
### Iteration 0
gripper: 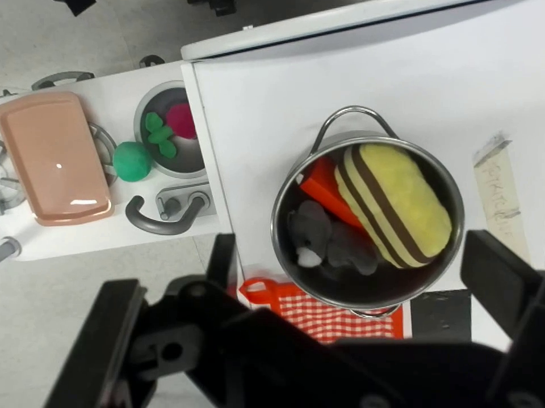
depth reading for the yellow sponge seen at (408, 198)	25 centimetres
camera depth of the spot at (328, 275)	30 centimetres

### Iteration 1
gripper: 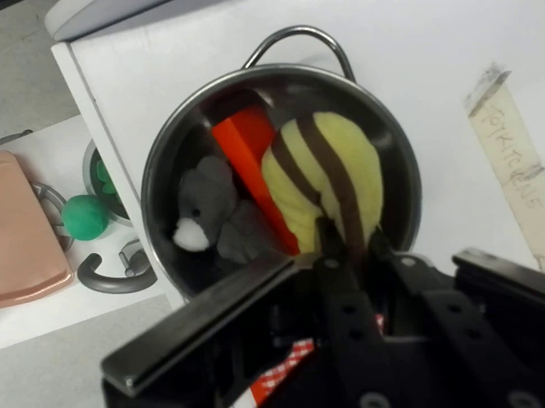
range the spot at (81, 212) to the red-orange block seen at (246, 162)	46 centimetres
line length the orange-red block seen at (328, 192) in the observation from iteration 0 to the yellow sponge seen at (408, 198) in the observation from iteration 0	6 centimetres
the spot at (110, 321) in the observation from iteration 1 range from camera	117 centimetres
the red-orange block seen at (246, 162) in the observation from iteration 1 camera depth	19 centimetres
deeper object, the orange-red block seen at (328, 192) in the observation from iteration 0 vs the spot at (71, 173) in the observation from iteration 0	the spot at (71, 173) in the observation from iteration 0
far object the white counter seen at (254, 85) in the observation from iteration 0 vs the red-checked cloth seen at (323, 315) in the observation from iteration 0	the red-checked cloth
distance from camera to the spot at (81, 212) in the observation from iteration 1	58 centimetres
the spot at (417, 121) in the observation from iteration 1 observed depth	23 centimetres
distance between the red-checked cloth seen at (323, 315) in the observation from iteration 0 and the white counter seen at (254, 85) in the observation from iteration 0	19 centimetres
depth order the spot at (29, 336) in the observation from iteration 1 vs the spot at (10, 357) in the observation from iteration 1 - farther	the spot at (10, 357) in the observation from iteration 1
